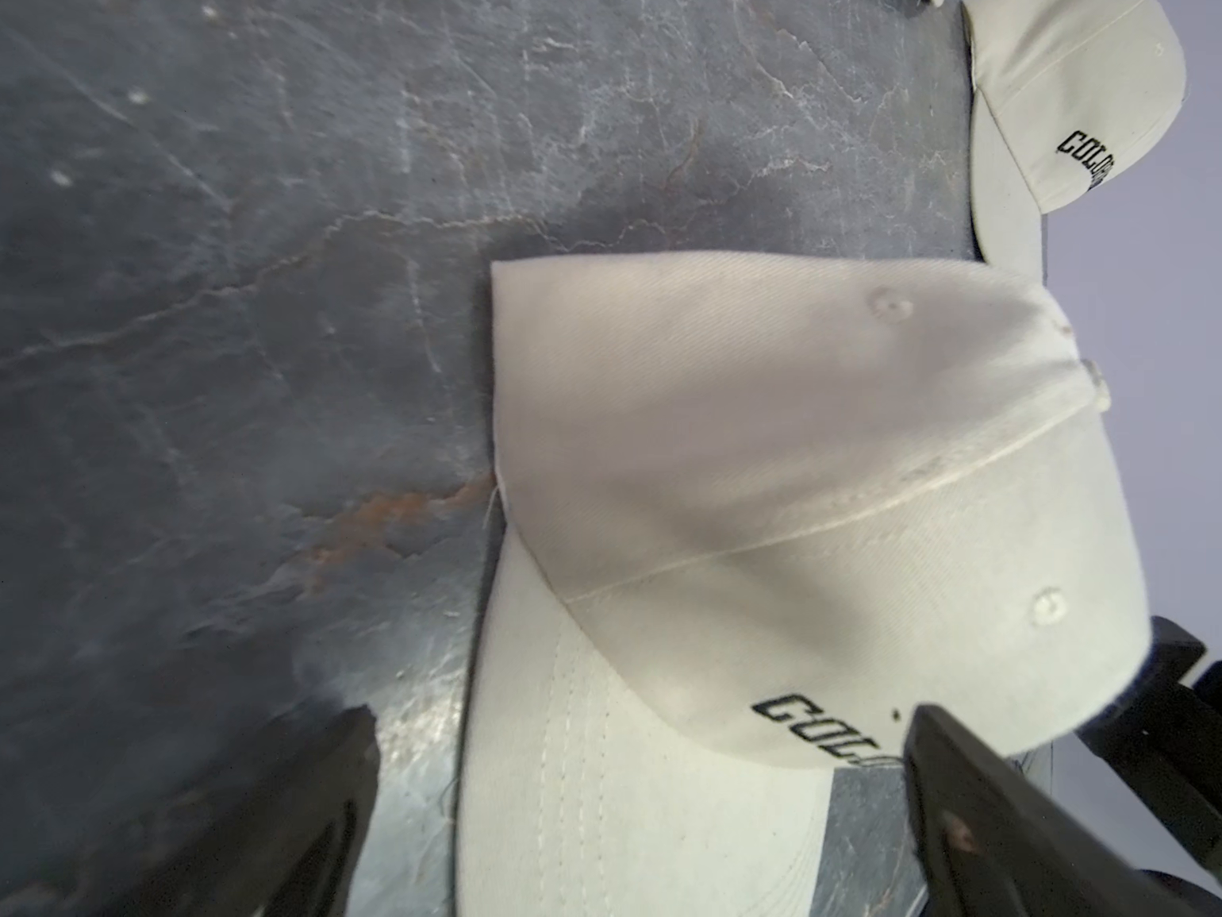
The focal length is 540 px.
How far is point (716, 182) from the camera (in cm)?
17.5
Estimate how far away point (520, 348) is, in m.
0.120
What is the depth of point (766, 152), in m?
0.195
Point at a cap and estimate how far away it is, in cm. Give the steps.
Pixel: (1079, 75)
Opposite edges: (972, 124), (1176, 114)
Size in pixels = √((1176 - 972)² + (124 - 114)²) = 204 px
Real size ≈ 13.8 cm
Depth = focal length · real size / size in pixels = 540 · 13.8 / 204 = 36.5 cm
